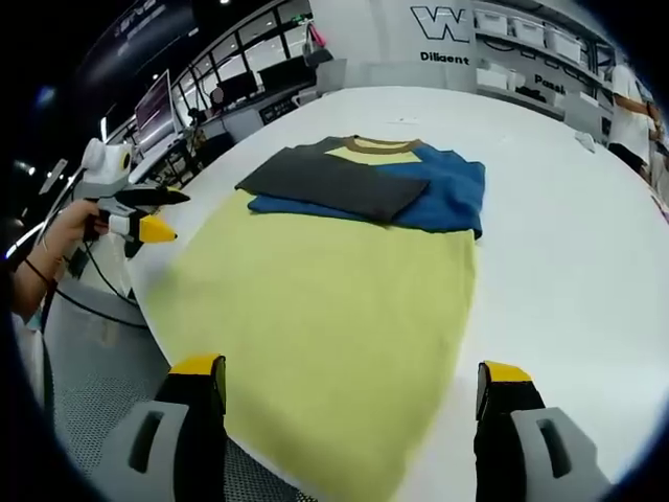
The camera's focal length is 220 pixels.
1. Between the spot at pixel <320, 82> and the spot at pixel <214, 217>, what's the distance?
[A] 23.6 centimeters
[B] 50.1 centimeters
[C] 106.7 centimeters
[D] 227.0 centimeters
[D] 227.0 centimeters
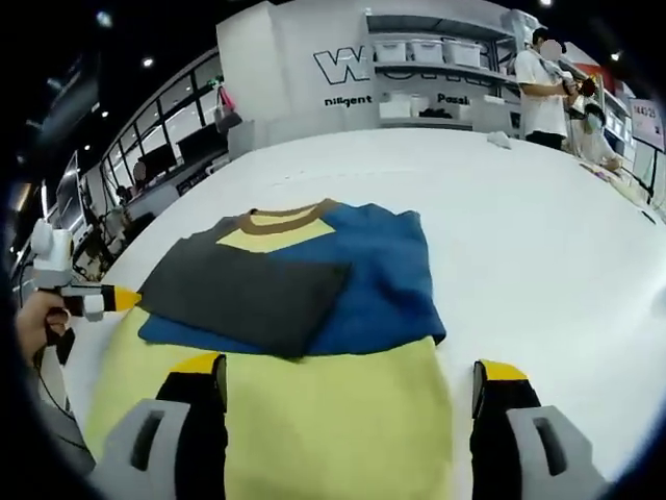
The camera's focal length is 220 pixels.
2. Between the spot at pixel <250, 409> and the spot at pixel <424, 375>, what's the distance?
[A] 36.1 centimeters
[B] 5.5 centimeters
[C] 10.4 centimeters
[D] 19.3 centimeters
[C] 10.4 centimeters
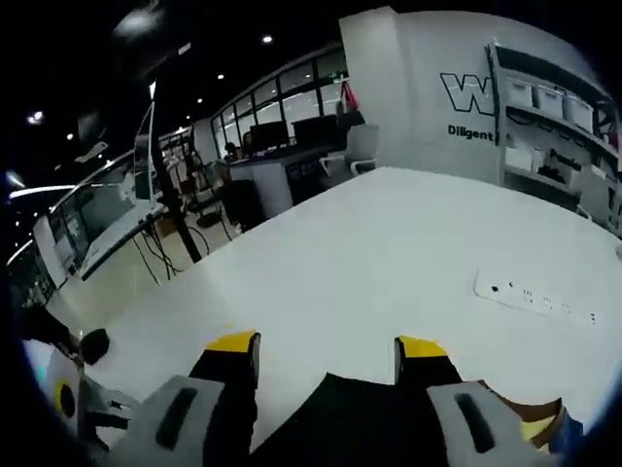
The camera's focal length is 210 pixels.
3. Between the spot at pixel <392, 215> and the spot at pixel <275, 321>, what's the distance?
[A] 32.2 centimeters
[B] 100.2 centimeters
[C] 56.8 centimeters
[A] 32.2 centimeters
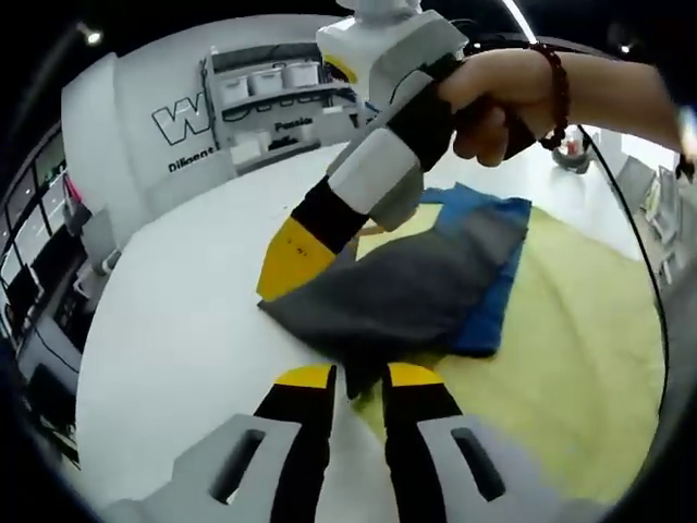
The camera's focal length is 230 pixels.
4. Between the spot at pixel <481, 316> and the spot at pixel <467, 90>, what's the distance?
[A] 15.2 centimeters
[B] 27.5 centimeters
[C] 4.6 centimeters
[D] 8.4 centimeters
[A] 15.2 centimeters
